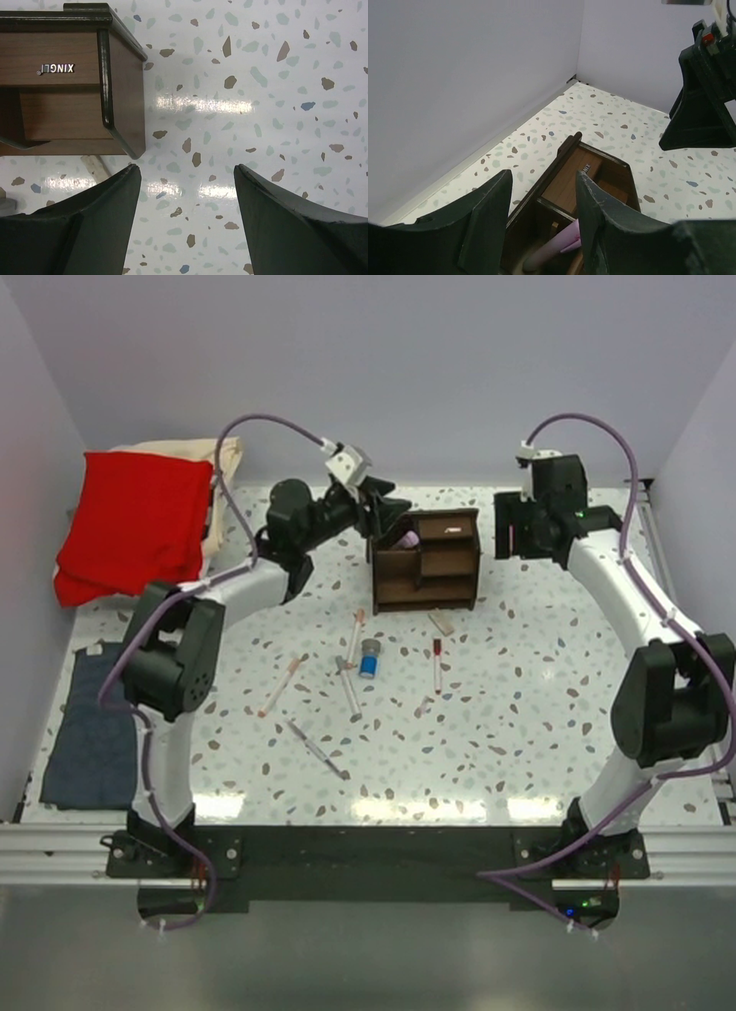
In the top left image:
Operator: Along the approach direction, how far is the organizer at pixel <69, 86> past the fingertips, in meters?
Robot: 0.064 m.
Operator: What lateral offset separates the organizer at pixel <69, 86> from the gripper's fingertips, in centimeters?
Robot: Left: 9.2 cm.
